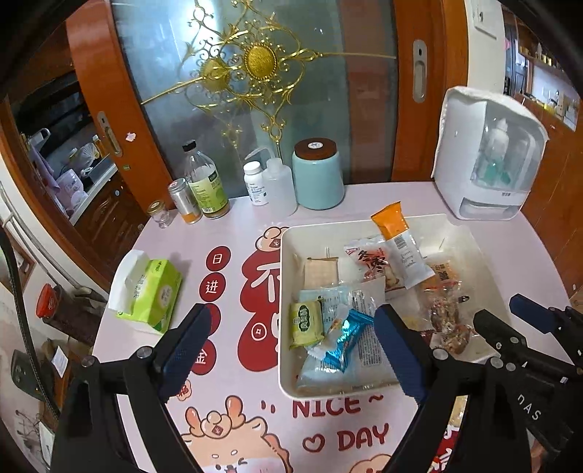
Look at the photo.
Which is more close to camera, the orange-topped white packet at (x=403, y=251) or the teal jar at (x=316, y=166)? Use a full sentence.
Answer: Between the teal jar at (x=316, y=166) and the orange-topped white packet at (x=403, y=251), the nearer to the camera turns out to be the orange-topped white packet.
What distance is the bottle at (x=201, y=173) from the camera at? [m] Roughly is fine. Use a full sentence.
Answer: In camera coordinates, the bottle at (x=201, y=173) has a depth of 0.44 m.
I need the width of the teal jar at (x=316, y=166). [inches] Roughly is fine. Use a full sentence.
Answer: A gripper closing on the teal jar at (x=316, y=166) needs an opening of about 4 in.
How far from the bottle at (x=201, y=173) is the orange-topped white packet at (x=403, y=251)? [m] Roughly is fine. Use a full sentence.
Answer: The vector from the orange-topped white packet at (x=403, y=251) to the bottle at (x=201, y=173) has a length of 0.42 m.
